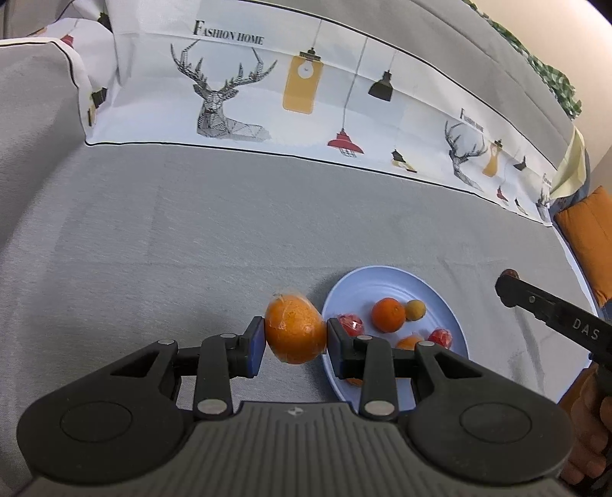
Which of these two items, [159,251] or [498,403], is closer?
[498,403]

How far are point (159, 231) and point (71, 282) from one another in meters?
0.11

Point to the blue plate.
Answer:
(344, 285)

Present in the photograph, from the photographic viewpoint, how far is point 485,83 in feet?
1.67

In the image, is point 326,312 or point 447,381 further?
point 326,312

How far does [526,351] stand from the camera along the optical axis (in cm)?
35.5

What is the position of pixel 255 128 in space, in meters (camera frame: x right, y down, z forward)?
(-0.073, -0.217, 0.451)

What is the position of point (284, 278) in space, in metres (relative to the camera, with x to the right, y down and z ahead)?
(-0.015, 0.024, 0.301)

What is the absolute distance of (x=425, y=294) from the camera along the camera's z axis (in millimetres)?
330

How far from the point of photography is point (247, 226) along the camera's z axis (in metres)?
0.33

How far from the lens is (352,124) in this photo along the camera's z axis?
1.731 feet

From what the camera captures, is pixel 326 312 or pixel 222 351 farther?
pixel 326 312

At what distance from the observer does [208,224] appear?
1.004ft

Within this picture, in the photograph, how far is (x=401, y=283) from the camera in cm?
33.3

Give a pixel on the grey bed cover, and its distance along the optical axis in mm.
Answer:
(191, 237), 289 mm

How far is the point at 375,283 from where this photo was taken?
32.3cm

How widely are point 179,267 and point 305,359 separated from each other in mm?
175

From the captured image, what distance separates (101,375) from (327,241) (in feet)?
1.02

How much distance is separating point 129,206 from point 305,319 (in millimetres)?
255
